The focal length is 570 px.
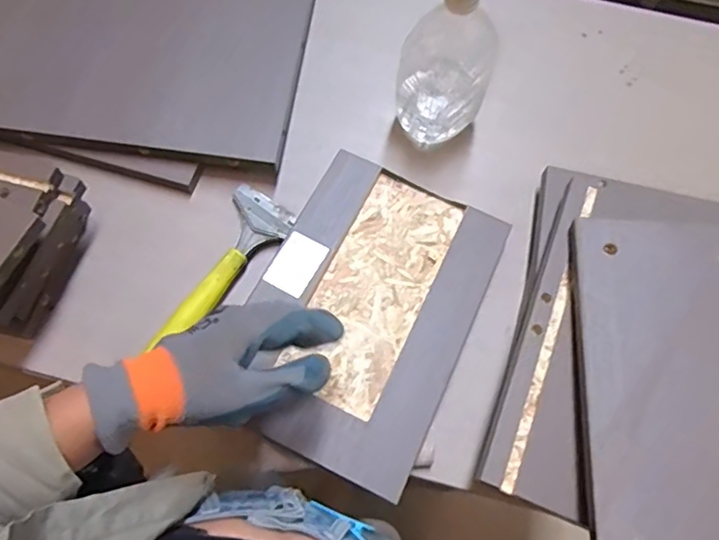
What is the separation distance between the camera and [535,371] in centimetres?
48.4

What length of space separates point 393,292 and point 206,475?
240 mm

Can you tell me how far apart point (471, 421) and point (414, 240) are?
18.7cm

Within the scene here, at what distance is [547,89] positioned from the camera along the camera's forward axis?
2.306 ft

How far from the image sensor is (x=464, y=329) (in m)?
0.544

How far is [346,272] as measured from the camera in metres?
0.562

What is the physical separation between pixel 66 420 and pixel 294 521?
0.604ft

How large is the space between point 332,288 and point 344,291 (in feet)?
0.040

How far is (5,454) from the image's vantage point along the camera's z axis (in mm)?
311

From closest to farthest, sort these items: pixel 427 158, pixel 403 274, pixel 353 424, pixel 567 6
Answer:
pixel 353 424 → pixel 403 274 → pixel 427 158 → pixel 567 6

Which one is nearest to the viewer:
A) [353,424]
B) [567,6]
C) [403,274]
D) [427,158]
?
[353,424]

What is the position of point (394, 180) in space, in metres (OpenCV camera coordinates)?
(0.037, -0.096, 0.610)

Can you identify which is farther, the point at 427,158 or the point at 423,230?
the point at 427,158

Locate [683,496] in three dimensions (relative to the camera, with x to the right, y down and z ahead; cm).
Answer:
(23.5, 16.5, 41.6)

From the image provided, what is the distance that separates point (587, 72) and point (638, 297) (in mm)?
365

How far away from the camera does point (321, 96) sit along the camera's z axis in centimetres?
68.3

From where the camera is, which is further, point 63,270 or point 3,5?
point 3,5

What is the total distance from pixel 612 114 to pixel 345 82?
1.085 feet

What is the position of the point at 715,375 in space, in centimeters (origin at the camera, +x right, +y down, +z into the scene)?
(27.6, 8.1, 44.5)

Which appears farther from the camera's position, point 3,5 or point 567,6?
point 567,6

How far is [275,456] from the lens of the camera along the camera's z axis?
0.492 m

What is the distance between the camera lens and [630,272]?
0.497m

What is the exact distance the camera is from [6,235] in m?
0.461
